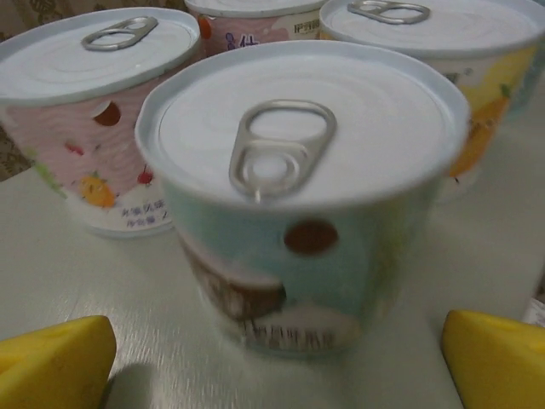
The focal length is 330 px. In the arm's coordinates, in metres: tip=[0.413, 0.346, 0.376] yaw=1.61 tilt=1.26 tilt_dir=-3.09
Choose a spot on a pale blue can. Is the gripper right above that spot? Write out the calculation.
Pale blue can: at (298, 221)
Where the gripper would land: (279, 331)
Gap right in the image ~ 0.005 m
Gap up in the image ~ -0.004 m
Image right, in the arm's axes = (cos(yaw), sin(yaw)) = (cos(1.61), sin(1.61)) = (-0.039, 0.999)
Image up, in the arm's axes = (-sin(yaw), cos(yaw)) = (-0.999, -0.039)
Move = gap right * image right + gap up * image up = 0.005 * (-0.039, 0.999) + (-0.004) * (-0.999, -0.039) = (0.004, 0.005) m
Goal = tip + move = (0.413, 0.346) + (0.004, 0.005) = (0.417, 0.351) m
Distance to move = sqrt(0.004**2 + 0.005**2) = 0.006 m
Lined up (within 0.02 m)? 0.006 < 0.02, so yes
